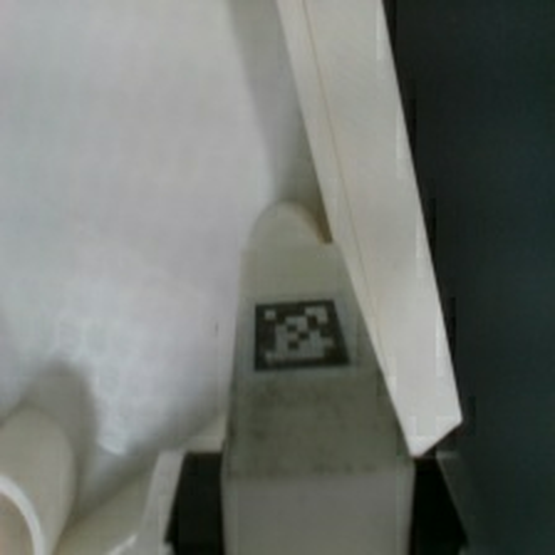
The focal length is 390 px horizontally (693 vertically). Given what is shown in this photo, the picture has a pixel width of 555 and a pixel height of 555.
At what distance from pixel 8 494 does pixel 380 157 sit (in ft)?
0.47

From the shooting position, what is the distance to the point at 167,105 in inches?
5.51

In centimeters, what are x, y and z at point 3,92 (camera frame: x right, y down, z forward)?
(-9.8, -3.6, 13.7)

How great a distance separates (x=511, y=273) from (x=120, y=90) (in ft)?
0.51

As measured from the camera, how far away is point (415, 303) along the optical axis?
0.13 m

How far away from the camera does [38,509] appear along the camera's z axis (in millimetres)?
140

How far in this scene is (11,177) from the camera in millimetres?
143

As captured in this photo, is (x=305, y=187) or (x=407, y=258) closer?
(x=407, y=258)

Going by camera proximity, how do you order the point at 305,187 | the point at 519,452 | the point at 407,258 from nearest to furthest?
the point at 407,258
the point at 305,187
the point at 519,452

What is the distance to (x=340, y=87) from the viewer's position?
11.5 centimetres

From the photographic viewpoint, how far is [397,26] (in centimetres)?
13.9

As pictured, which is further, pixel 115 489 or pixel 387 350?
pixel 115 489

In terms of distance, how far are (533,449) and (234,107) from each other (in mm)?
152

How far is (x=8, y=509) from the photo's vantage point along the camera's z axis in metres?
0.15

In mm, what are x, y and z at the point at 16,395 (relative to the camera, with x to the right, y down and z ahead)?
(-107, 28, 158)

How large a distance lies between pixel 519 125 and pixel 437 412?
0.227 feet

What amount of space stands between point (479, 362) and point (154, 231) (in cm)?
13.5

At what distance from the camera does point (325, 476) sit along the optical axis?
0.06 metres

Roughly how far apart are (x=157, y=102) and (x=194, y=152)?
1.6 centimetres

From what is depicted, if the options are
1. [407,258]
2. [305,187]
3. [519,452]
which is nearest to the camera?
[407,258]

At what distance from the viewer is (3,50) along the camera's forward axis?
5.32 inches

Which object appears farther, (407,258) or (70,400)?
(70,400)

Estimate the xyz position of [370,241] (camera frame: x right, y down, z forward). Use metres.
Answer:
(0.028, -0.006, 0.124)
